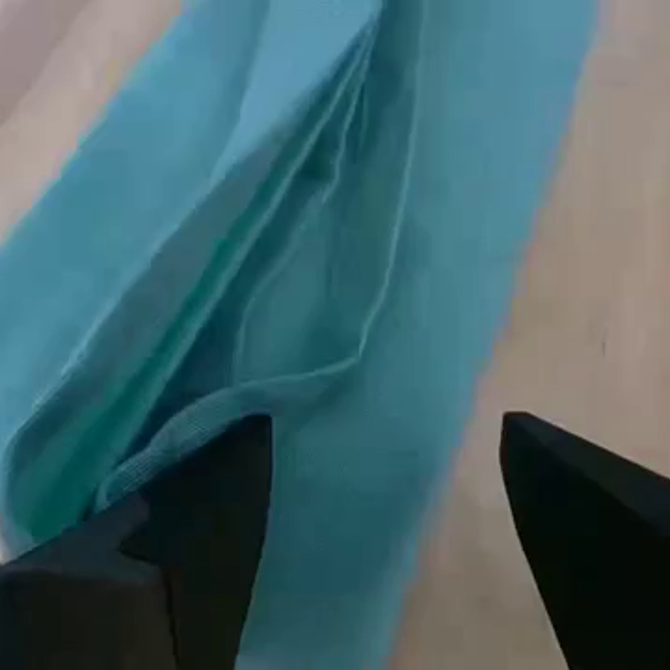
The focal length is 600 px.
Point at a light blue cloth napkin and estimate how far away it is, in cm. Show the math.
Pixel: (257, 263)
Endpoints: (40, 205), (485, 357)
Apparent size = sqrt((485 - 40)^2 + (357 - 205)^2) = 470 px
True size ≈ 12.2 cm
Distance = focal length * true size / apparent size = 600 * 12.2 / 470 = 15.6 cm
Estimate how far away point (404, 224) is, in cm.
15.5
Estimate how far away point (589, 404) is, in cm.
14.1
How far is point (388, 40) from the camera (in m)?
0.17
